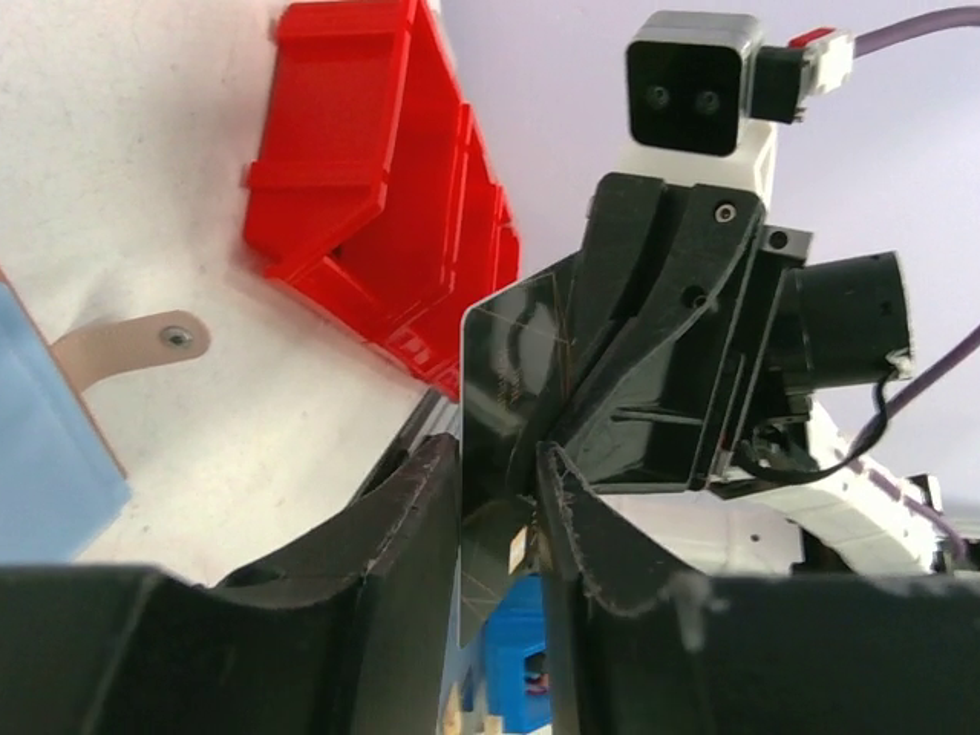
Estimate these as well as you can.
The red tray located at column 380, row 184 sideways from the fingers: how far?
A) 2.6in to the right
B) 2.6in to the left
B
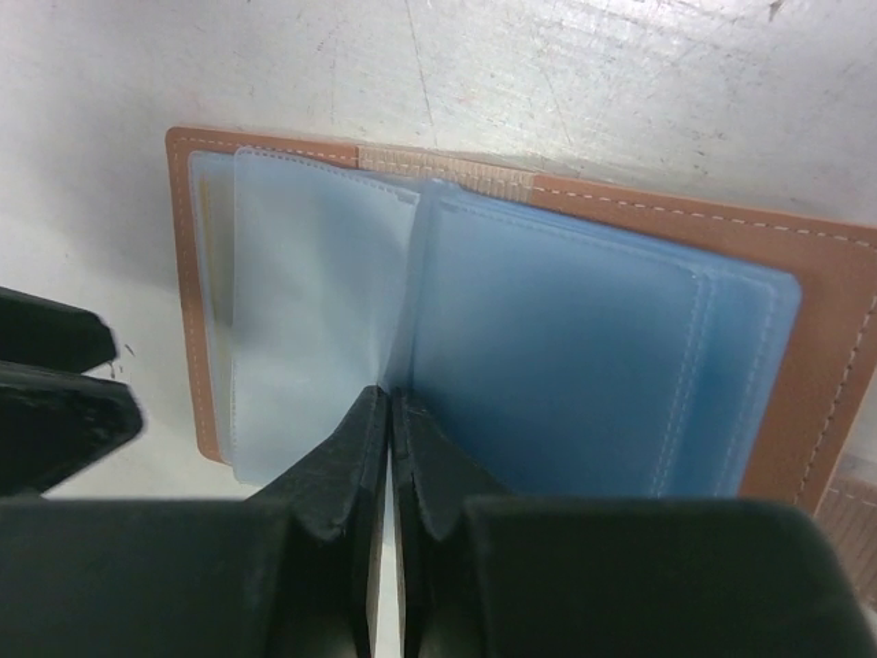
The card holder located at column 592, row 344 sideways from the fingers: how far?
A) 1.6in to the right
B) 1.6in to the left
A
